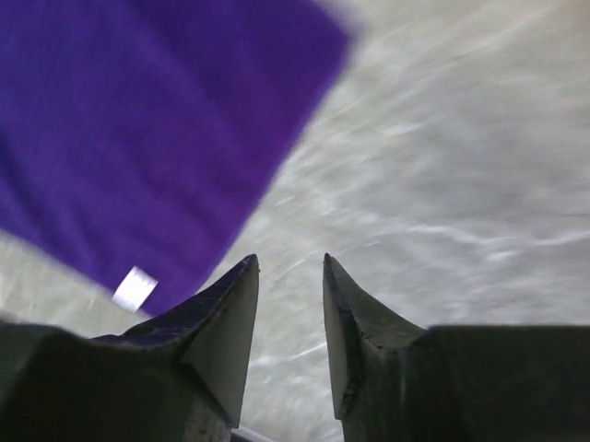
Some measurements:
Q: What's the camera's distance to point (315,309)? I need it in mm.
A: It's about 305 mm away.
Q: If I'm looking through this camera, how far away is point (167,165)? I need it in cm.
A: 25.2 cm from the camera.
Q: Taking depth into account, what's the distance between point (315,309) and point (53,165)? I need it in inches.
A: It comes to 9.0 in.
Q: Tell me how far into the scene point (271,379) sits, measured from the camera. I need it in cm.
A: About 35.6 cm.
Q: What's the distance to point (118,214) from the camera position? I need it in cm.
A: Depth: 27.7 cm.
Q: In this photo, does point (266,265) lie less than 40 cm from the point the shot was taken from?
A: yes
